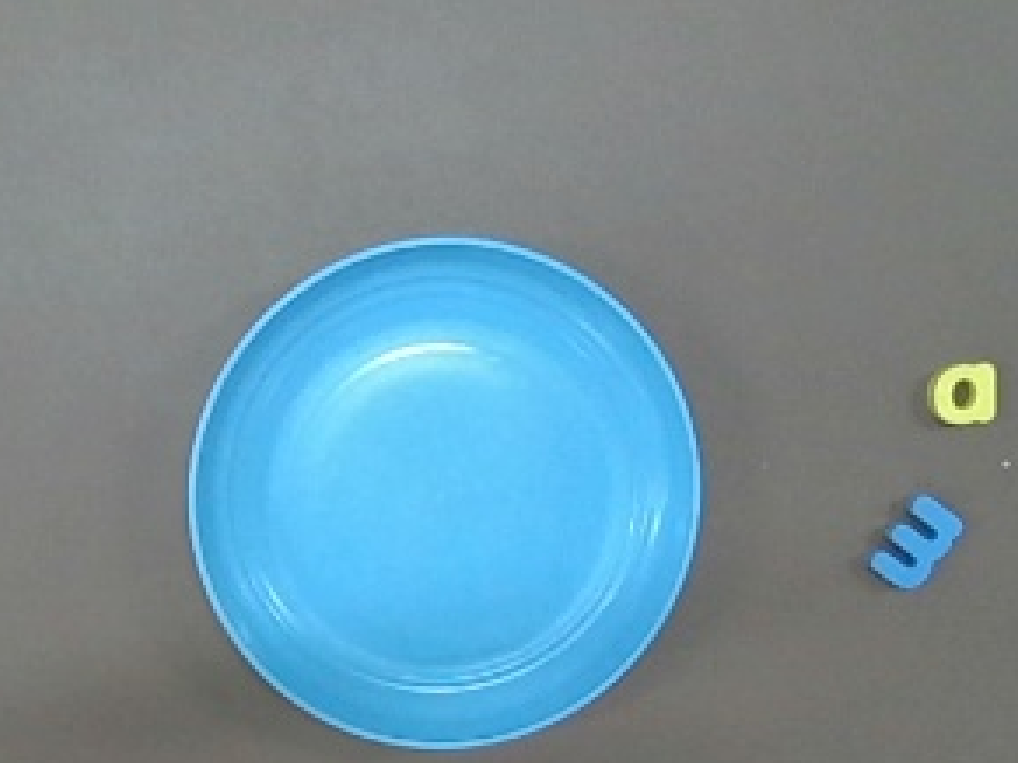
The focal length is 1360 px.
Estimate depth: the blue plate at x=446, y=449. 21.1 in
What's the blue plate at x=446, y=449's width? 7.7 in
